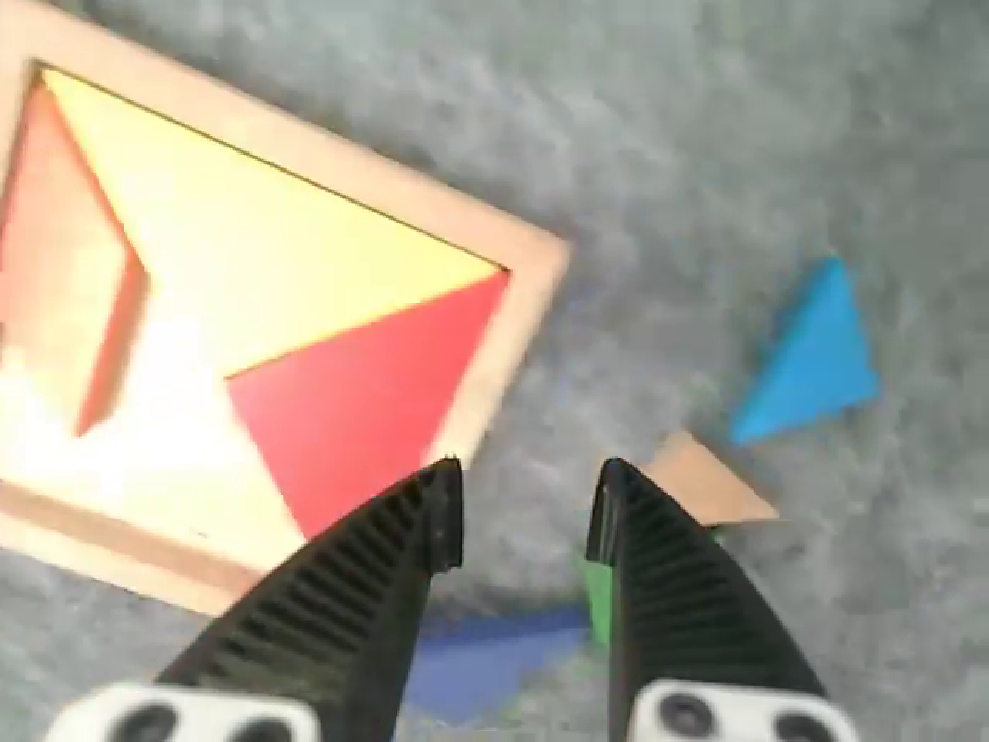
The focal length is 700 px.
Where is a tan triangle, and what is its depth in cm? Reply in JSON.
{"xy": [703, 484], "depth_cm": 17.8}
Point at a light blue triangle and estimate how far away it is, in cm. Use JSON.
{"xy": [807, 360], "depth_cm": 16.4}
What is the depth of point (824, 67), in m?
0.150
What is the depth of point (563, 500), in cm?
18.4
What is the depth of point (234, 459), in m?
0.176
